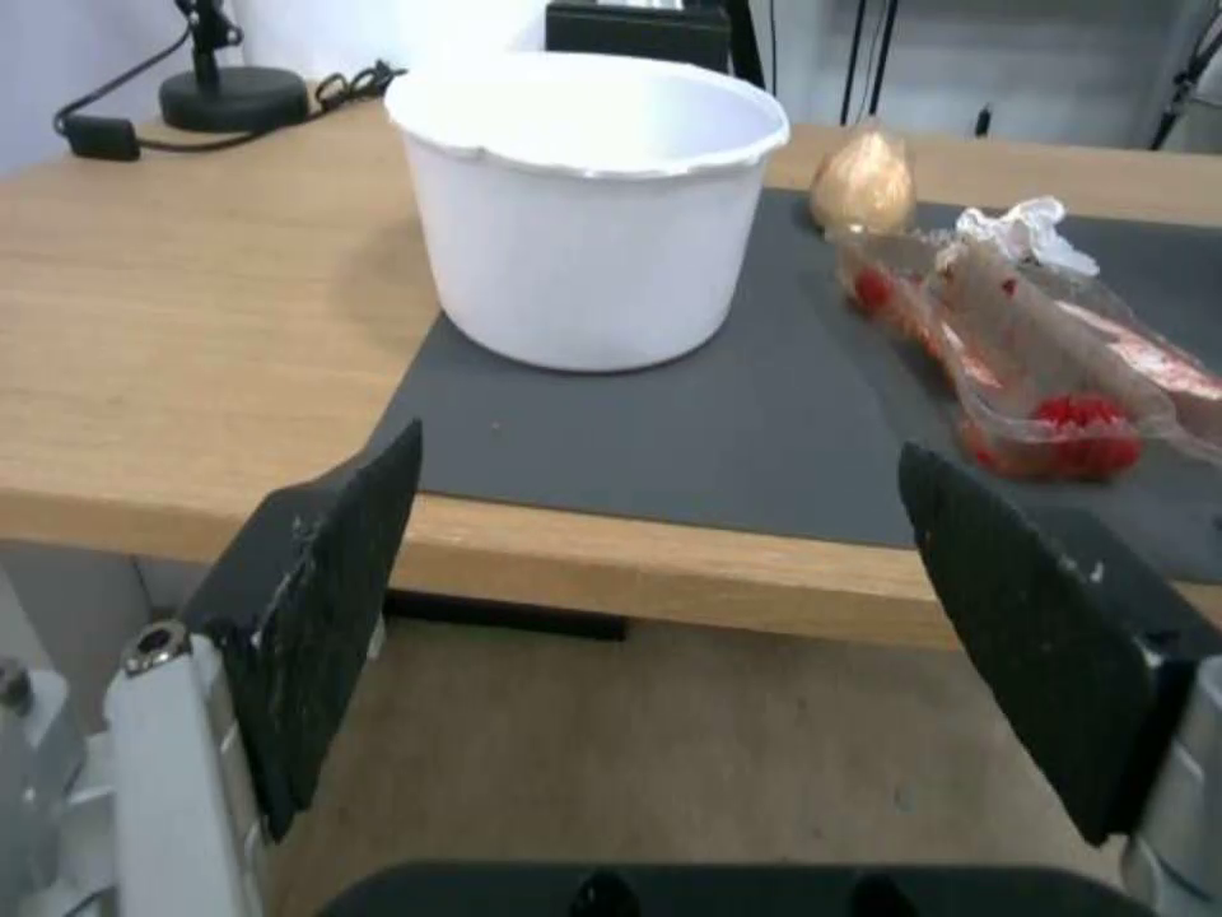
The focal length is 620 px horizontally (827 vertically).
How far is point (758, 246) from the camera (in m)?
0.482
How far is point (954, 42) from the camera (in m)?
2.677
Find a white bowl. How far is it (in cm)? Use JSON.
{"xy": [587, 182], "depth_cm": 27.5}
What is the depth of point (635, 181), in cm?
27.8
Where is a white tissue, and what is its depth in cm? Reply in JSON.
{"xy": [1025, 233], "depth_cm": 46.2}
